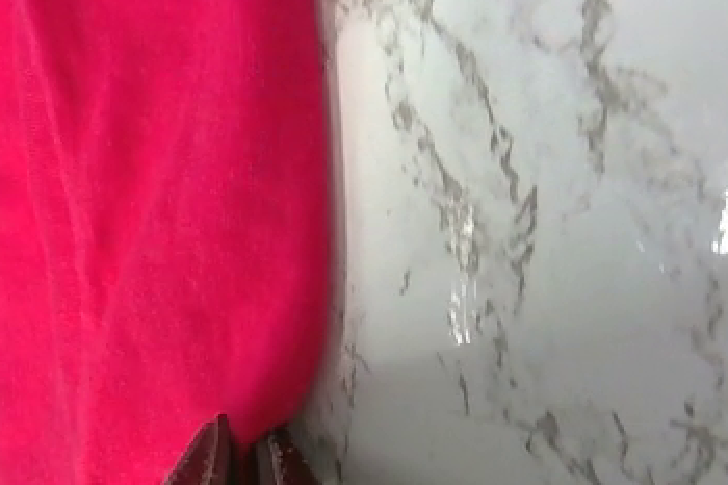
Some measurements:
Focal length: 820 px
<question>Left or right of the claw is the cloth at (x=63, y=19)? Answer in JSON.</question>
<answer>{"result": "left"}</answer>
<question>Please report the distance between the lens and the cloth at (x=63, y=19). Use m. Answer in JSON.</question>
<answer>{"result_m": 0.156}</answer>
